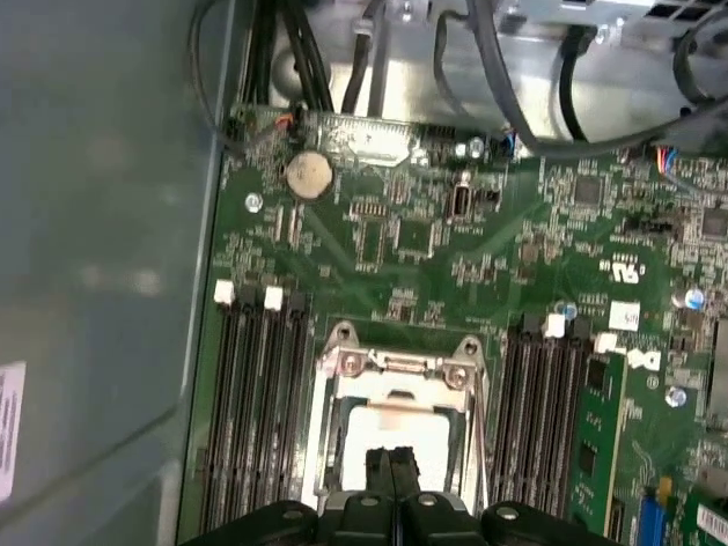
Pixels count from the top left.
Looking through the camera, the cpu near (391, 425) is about 192 mm away.
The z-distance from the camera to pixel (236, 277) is 202 mm.
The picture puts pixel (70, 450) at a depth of 120 mm.
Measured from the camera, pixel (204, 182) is 193 mm away.
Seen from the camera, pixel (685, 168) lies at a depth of 203 mm.
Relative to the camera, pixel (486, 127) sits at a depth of 213 mm.
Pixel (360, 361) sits 195 mm from the camera.
